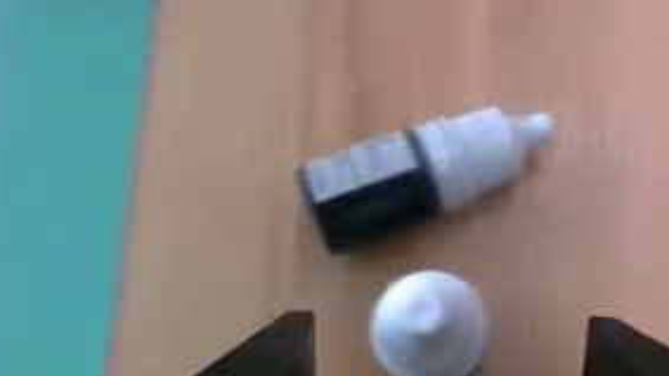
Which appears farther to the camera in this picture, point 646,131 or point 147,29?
point 147,29

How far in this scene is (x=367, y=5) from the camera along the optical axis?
16.9 centimetres

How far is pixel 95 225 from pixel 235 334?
0.126 ft

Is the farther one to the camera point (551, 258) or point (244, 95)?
point (244, 95)

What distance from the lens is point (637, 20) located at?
0.157 meters

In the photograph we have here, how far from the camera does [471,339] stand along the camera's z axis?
135mm

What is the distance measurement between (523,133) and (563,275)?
2.9 cm

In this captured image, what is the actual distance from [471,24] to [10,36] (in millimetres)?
104

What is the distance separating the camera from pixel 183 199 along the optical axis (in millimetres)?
162

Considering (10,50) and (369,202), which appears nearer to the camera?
(369,202)

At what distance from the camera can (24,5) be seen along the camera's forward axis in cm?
18.3

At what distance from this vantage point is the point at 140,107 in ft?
0.558

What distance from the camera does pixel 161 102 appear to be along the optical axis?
17.0 centimetres

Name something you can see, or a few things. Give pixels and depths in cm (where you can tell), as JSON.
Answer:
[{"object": "tipped bottle", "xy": [421, 180], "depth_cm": 13.8}, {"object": "upright bottle", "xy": [429, 327]}]

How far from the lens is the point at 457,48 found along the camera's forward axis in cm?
16.2

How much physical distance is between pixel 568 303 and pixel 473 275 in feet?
0.062

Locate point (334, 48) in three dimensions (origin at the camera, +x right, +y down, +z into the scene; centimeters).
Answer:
(0.0, -3.0, 16.7)

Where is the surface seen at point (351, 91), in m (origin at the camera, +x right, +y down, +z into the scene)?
(0.004, -0.020, 0.163)
